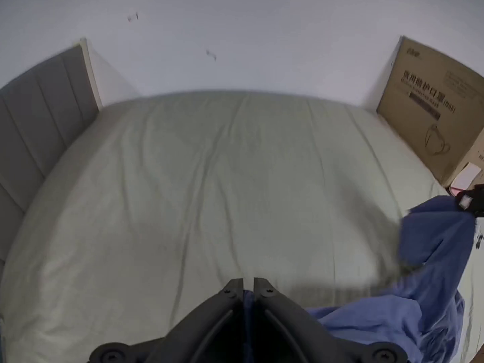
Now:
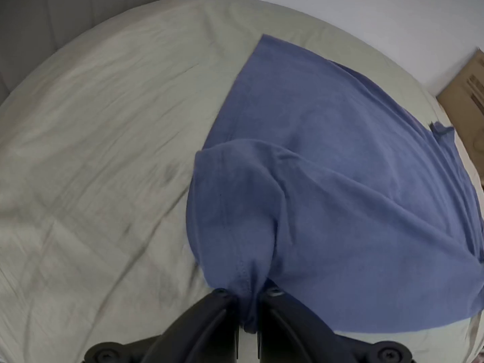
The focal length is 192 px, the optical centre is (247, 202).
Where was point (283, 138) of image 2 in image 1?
hidden
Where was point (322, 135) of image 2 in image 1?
hidden
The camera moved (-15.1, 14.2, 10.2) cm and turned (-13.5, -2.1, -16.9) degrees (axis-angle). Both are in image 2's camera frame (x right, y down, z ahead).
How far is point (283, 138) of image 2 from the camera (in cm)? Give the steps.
Match in image 1: hidden, so can't triangulate
Depth by eye ≈ 16.7 cm
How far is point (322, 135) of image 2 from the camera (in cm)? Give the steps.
Match in image 1: hidden, so can't triangulate
Depth by eye ≈ 17.9 cm
